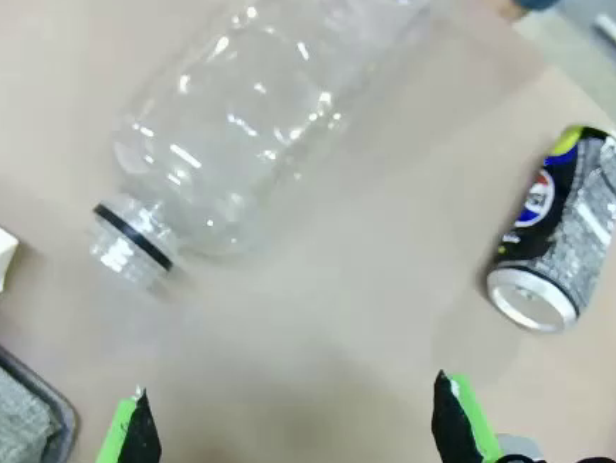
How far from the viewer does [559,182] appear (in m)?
0.264

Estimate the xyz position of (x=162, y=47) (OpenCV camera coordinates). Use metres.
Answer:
(-0.079, -0.104, 0.268)

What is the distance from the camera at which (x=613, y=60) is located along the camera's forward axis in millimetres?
1380

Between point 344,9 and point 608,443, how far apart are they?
1.044ft

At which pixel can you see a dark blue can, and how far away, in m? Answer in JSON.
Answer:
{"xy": [565, 230], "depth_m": 0.243}

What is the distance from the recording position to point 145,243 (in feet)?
0.658

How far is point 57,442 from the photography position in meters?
0.213

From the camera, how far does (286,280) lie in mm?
256

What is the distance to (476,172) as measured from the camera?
288 millimetres

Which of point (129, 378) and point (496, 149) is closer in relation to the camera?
point (129, 378)

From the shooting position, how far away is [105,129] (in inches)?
9.97

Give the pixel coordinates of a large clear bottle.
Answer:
[259, 97]

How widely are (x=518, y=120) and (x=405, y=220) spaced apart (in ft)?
0.353

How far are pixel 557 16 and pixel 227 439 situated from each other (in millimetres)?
1585

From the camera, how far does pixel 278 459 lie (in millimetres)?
238

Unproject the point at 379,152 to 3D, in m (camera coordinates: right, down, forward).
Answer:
(0.039, -0.043, 0.279)

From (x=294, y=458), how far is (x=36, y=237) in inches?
6.78

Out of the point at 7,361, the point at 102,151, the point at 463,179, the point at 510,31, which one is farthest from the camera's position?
the point at 510,31

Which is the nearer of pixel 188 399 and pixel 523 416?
pixel 188 399
